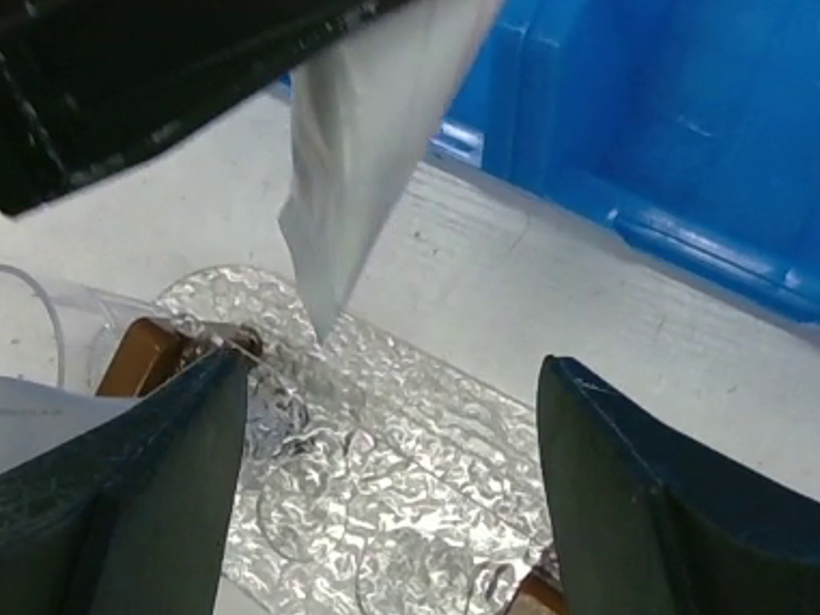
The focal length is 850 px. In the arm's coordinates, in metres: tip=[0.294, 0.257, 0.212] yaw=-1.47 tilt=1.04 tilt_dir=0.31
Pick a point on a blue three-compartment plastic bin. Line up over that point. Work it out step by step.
Blue three-compartment plastic bin: at (788, 54)
Where the gripper would land: (567, 378)
Error right in the picture ≈ 0.090 m
Error up in the picture ≈ 0.125 m
Picture right, in the arm's axes = (cos(yaw), sin(yaw)) = (cos(-1.47), sin(-1.47)) = (0.101, -0.995)
Picture up, in the arm's axes = (-sin(yaw), cos(yaw)) = (0.995, 0.101)
Move = error right · picture right + error up · picture up = 0.090 · (0.101, -0.995) + 0.125 · (0.995, 0.101) = (0.133, -0.077) m
Target = tip + move = (0.294, 0.257) + (0.133, -0.077) = (0.427, 0.180) m
Distance to move = √(0.133² + (-0.077)²) = 0.154 m
Lined up before the move (within 0.02 m)? 0.154 ≥ 0.02, so no
